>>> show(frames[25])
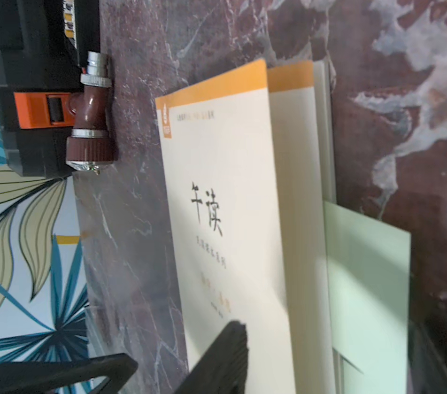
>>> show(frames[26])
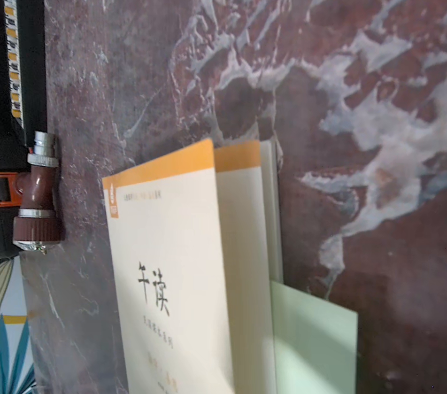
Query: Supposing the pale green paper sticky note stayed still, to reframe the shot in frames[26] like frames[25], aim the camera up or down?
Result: down
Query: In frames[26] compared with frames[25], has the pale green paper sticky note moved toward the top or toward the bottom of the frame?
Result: toward the bottom
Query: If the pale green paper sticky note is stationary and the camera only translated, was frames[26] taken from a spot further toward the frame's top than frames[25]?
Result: yes
